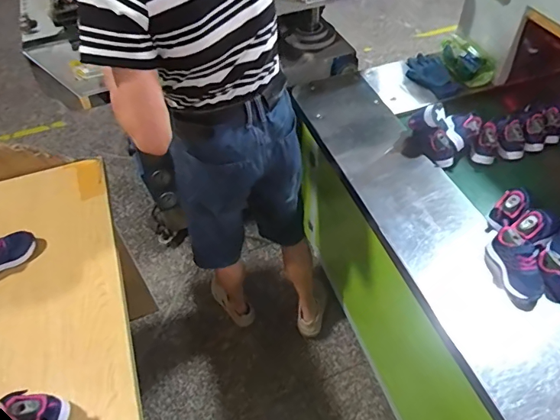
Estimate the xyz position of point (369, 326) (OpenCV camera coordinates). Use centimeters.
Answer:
(33.0, 42.9, 158.4)

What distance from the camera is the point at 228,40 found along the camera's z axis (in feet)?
2.482

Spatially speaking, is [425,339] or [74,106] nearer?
[74,106]

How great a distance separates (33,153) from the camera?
107.8 centimetres

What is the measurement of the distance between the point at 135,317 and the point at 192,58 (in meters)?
1.220

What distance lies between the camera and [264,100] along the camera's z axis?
3.040 feet

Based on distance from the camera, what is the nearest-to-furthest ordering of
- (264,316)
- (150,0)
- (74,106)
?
(150,0) < (74,106) < (264,316)

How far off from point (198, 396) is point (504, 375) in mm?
1024

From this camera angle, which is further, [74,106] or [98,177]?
[74,106]

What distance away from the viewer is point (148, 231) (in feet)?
6.518

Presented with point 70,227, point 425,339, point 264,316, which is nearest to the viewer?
point 70,227

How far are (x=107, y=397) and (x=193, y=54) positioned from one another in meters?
0.601

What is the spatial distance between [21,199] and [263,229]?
67.5cm

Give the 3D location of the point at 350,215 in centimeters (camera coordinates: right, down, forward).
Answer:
(28.2, 2.3, 172.7)

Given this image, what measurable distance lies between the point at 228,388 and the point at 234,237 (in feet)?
1.922

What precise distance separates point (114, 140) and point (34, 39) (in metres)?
1.299

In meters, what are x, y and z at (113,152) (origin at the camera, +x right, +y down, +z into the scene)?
(-0.896, -0.311, 2.340)

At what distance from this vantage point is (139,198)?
2.102 metres

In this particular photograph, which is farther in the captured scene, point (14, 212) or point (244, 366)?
point (244, 366)

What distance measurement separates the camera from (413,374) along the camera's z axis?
57.37 inches

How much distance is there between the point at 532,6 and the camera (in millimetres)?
1160

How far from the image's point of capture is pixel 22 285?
901mm

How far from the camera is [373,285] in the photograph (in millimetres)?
1606
